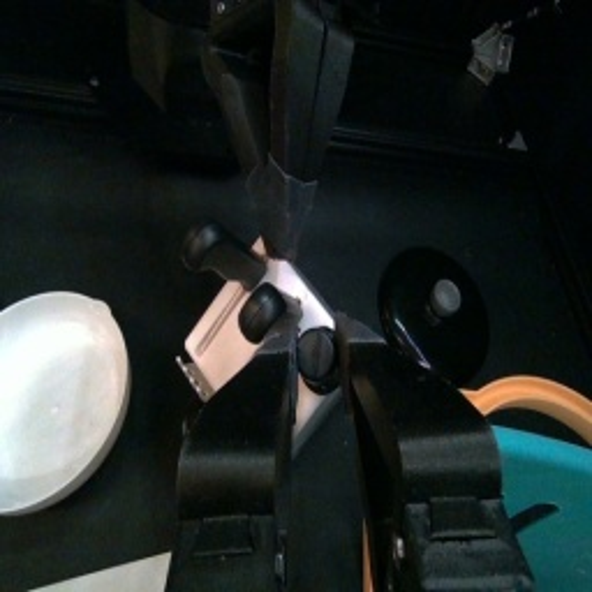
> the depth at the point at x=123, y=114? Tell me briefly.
The camera is separated from the point at x=123, y=114 by 17.0 inches.
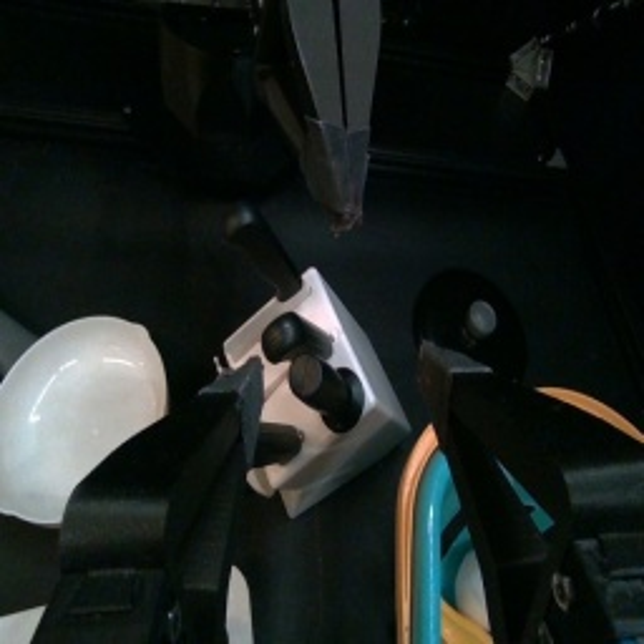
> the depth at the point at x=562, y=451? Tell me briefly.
The camera is separated from the point at x=562, y=451 by 3.0 inches.
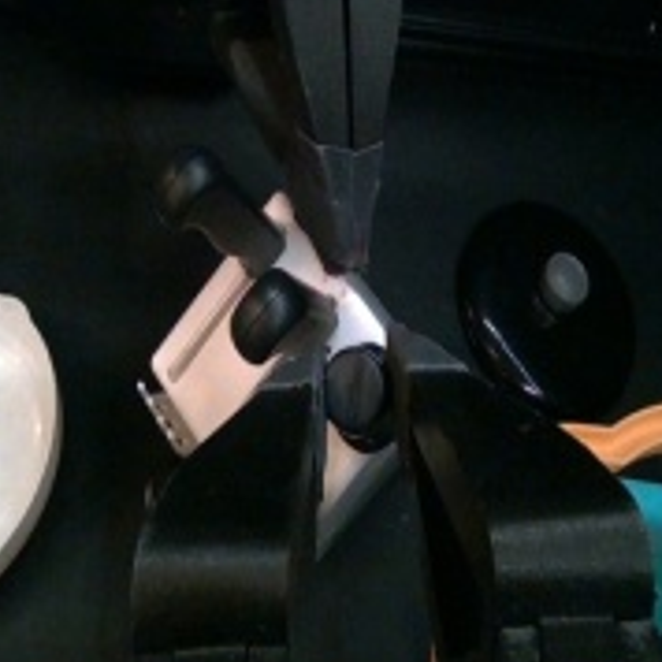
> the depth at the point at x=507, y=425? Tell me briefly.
The camera is separated from the point at x=507, y=425 by 3.7 inches.
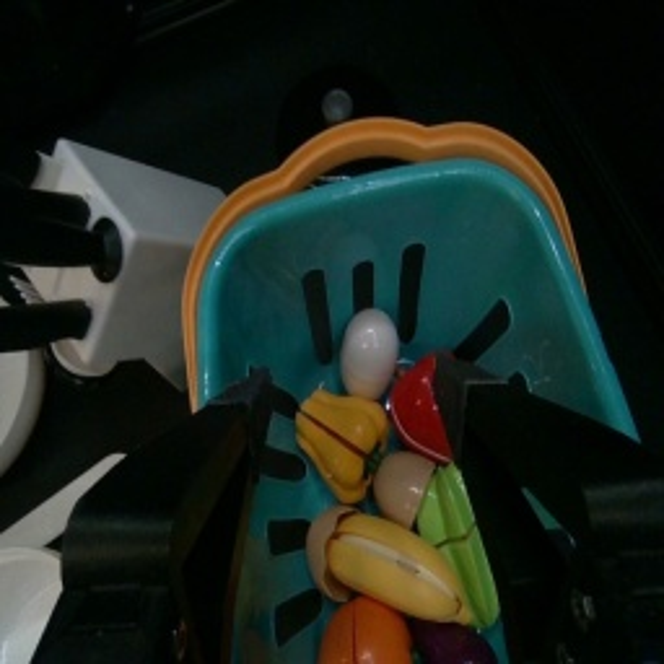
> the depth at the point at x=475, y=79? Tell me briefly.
The camera is separated from the point at x=475, y=79 by 16.6 inches.
